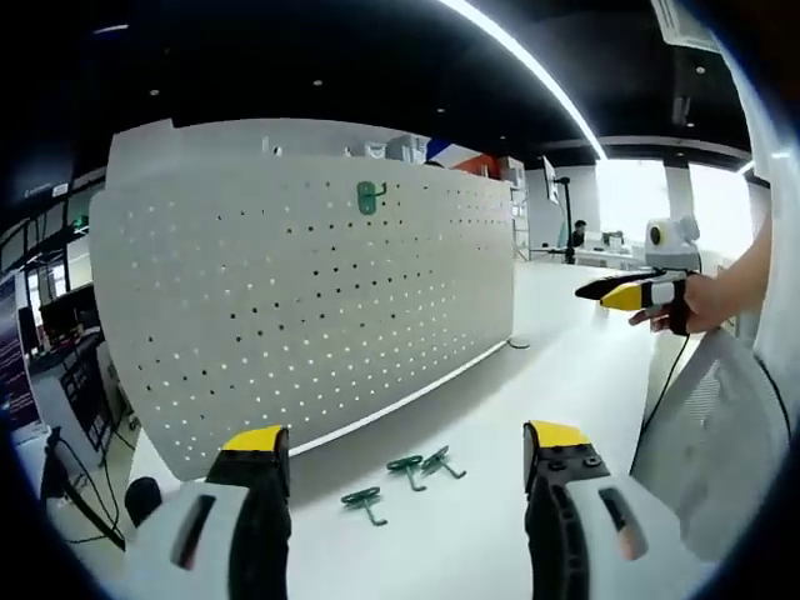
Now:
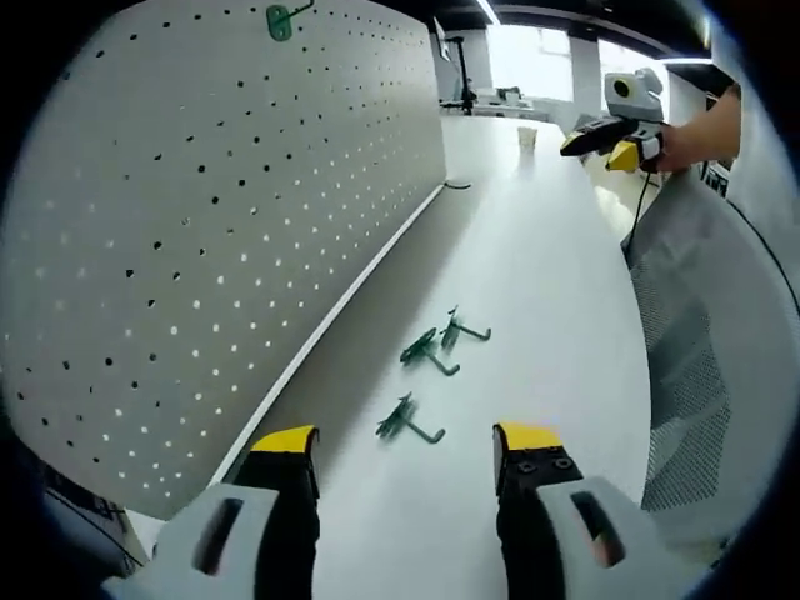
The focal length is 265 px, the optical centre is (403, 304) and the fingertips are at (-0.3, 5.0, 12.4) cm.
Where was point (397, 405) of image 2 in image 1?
[363, 489]
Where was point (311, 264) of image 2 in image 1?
[355, 366]
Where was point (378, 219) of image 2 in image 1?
[424, 352]
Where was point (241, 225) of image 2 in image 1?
[311, 321]
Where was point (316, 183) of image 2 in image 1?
[376, 309]
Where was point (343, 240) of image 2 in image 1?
[386, 358]
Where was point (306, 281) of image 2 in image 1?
[346, 378]
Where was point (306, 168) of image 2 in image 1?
[369, 297]
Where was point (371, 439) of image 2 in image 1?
[339, 504]
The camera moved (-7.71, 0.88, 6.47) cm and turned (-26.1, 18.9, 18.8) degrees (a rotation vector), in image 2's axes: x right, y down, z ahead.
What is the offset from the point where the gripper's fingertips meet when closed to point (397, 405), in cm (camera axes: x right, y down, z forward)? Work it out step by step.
Match in image 1: (363, 489)
Lens distortion: too large to triangulate
Depth ≈ 21.2 cm
Right of the camera ≈ -0.6 cm
Down from the camera ≈ 8.4 cm
From the fingertips = (right, down, depth) − fingertips = (-0.6, 8.4, 21.2) − (-0.3, 5.0, 12.4) = (-0.3, 3.4, 8.8) cm
Between the fingers? no
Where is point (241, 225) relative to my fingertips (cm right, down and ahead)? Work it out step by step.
Match in image 1: (311, 321)
Lens distortion: too large to triangulate
Depth ≈ 16.4 cm
Right of the camera ≈ -12.0 cm
Down from the camera ≈ -5.9 cm
From the fingertips = (right, down, depth) − fingertips = (-12.0, -5.9, 16.4) − (-0.3, 5.0, 12.4) = (-11.7, -10.9, 4.0) cm
Between the fingers? no
